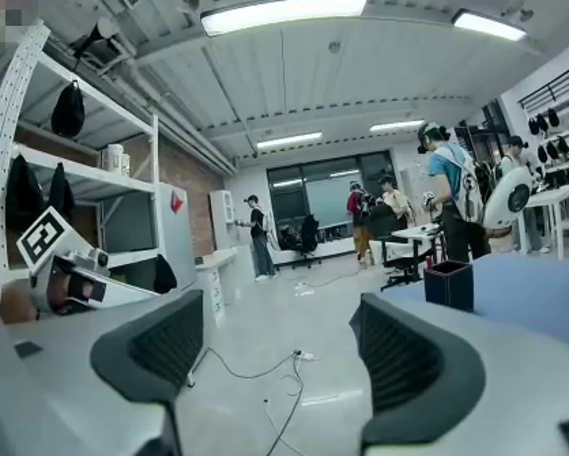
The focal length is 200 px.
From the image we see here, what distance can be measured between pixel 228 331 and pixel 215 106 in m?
2.880

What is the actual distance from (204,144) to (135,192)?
6.601ft

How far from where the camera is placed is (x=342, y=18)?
1093 mm

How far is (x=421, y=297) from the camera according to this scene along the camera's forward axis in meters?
0.552

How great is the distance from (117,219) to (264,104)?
249.1 centimetres

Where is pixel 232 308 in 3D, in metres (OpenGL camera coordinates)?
(-0.691, -1.095, -2.712)

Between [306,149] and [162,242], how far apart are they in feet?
12.330

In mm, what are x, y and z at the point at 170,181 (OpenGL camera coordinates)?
(-1502, 568, -2437)

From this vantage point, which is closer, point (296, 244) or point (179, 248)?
point (179, 248)

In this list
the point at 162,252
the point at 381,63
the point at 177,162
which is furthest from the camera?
the point at 177,162

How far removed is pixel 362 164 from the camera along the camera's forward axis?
13.882 ft

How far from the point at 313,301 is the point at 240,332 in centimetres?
102.9

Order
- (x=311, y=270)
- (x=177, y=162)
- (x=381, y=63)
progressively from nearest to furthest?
(x=381, y=63) → (x=177, y=162) → (x=311, y=270)

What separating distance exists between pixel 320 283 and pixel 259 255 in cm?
129.6

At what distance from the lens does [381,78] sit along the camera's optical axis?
7.672ft

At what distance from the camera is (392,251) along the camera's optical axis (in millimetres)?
2130

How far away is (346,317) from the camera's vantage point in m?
2.067

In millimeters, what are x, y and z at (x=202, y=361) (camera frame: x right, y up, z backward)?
(-671, -1148, -1570)

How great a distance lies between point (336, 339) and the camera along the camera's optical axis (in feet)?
5.629

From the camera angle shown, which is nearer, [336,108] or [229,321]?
[229,321]

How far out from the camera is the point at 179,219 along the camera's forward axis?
1569 millimetres

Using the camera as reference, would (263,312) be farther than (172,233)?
Yes

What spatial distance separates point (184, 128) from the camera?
7.724 ft
